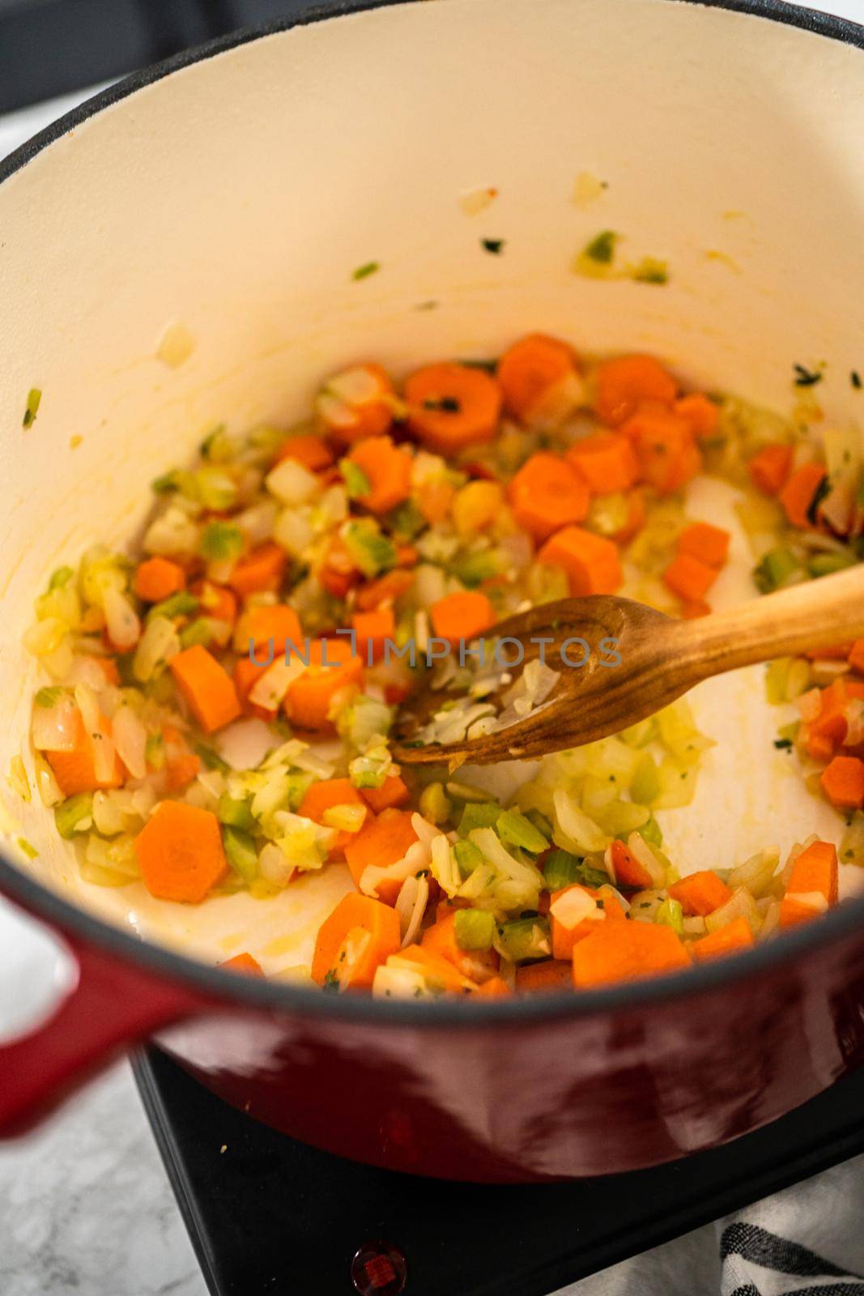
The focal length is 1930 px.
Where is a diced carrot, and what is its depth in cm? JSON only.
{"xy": [626, 954], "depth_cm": 41.8}
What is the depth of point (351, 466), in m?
0.544
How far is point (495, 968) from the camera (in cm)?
45.8
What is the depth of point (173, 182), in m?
0.480
